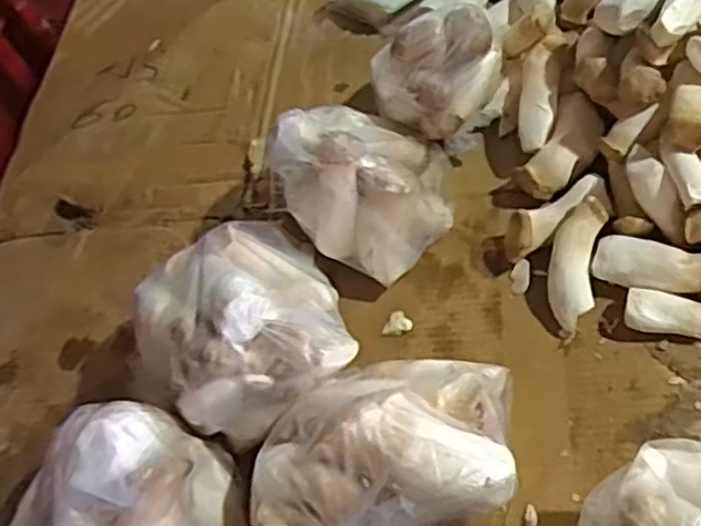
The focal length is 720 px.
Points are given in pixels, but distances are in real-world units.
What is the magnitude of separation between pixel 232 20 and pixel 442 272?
42.3 cm

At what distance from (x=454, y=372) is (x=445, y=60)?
257 mm

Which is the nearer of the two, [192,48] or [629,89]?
[629,89]

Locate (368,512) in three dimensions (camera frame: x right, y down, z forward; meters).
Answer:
(0.017, 0.146, 0.469)

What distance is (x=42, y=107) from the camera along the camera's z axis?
839 millimetres

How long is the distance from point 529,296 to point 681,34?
9.75 inches

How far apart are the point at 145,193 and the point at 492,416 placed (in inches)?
16.77

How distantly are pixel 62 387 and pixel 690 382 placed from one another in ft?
1.65

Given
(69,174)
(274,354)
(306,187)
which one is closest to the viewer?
(274,354)

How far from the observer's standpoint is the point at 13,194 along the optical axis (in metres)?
0.79

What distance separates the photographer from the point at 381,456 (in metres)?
0.47

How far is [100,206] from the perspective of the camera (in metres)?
0.76

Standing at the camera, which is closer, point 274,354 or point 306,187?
point 274,354

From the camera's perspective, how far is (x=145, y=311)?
55.9 cm

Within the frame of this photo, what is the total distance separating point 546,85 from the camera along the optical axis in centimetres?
62.5

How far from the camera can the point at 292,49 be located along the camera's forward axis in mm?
818

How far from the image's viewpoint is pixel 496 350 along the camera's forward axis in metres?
0.58

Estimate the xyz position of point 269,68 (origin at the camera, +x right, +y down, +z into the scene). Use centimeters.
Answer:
(-7.9, -21.3, 80.7)

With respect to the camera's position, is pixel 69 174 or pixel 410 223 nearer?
pixel 410 223

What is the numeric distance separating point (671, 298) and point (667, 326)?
22 mm

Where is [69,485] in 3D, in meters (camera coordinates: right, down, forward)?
(-0.150, 0.123, 0.496)

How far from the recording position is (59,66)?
865mm

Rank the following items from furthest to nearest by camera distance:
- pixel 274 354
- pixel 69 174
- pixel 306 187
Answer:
pixel 69 174 > pixel 306 187 > pixel 274 354
